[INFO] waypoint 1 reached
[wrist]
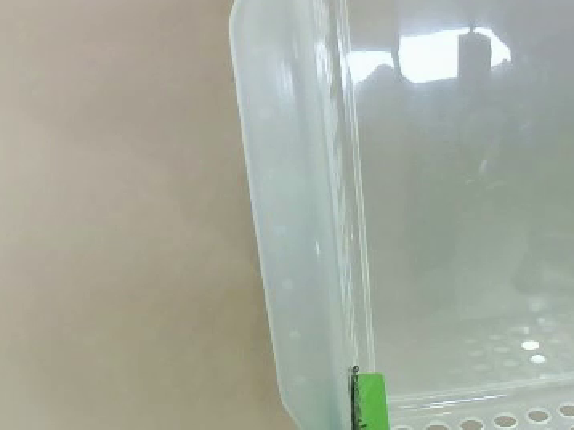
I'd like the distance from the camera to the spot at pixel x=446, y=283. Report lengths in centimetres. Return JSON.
{"value_cm": 20.4}

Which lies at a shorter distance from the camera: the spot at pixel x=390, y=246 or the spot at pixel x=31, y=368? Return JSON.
{"value": "spot at pixel x=390, y=246"}

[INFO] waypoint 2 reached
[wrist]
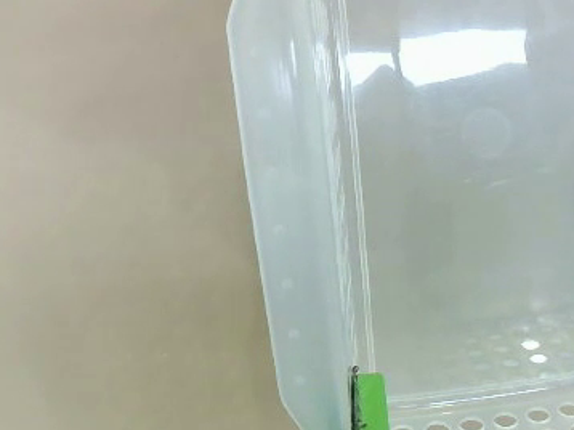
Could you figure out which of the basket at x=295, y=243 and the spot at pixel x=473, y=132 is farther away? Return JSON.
{"value": "spot at pixel x=473, y=132"}

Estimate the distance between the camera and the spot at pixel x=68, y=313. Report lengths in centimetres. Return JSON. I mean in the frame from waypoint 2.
{"value_cm": 23.2}

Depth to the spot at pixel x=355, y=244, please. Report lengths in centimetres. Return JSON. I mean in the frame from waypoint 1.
{"value_cm": 20.4}

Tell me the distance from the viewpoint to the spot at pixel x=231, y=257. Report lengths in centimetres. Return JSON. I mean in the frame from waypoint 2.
{"value_cm": 21.1}

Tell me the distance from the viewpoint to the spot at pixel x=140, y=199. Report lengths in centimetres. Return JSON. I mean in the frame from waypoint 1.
{"value_cm": 21.0}

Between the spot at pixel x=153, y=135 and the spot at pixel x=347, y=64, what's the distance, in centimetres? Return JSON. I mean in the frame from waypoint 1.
{"value_cm": 7.2}

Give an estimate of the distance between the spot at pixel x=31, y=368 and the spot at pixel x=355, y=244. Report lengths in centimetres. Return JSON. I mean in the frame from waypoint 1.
{"value_cm": 16.1}

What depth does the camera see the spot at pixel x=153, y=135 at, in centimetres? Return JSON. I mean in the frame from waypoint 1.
{"value_cm": 20.1}

